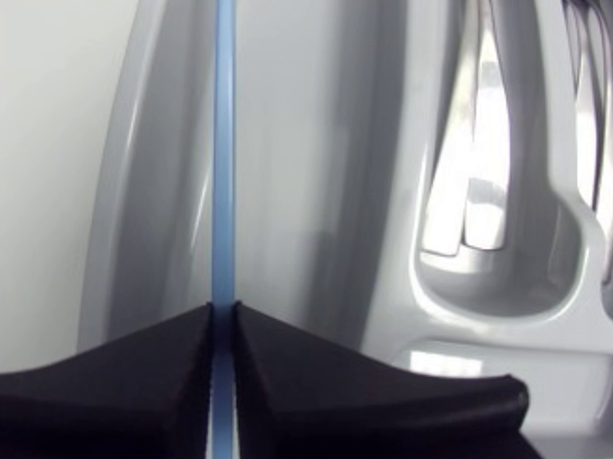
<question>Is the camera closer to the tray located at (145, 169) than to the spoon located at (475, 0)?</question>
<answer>Yes</answer>
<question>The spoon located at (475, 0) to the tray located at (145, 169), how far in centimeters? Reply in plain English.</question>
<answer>I'd say 15.5 cm.</answer>
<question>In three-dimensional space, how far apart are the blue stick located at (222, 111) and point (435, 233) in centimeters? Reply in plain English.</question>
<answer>I'd say 9.2 cm.</answer>
